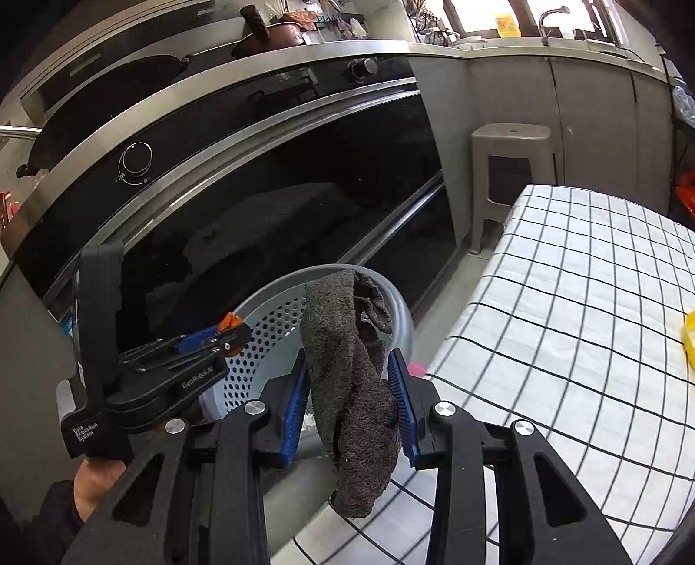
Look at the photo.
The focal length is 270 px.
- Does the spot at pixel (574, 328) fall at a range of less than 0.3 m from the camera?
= Yes.
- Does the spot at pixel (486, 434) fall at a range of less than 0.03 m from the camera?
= No.
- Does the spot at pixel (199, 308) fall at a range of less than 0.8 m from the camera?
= Yes.
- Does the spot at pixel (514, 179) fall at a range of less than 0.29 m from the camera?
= No.
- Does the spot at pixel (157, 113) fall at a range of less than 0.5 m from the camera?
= Yes.
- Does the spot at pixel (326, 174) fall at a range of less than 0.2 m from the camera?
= No.
